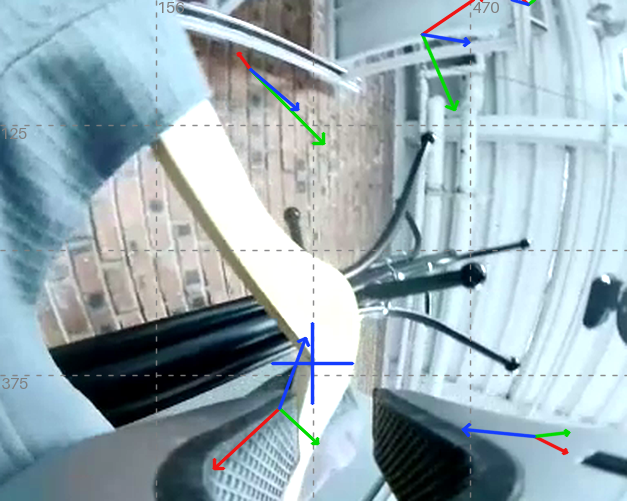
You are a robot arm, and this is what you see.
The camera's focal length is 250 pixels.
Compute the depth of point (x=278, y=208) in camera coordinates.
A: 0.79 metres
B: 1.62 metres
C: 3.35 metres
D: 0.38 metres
A
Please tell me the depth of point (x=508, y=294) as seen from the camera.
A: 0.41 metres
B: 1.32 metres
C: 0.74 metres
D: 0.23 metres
B
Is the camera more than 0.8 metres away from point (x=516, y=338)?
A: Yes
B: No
A
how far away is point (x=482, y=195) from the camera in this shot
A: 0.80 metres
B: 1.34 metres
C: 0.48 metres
B
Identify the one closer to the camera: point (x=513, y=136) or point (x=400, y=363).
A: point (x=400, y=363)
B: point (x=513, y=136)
B
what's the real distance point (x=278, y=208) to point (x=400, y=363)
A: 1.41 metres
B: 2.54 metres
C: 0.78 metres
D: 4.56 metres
A
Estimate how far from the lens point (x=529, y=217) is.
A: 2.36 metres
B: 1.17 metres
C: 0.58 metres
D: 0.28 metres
B
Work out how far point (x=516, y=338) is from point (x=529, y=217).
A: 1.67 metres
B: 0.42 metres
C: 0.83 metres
C
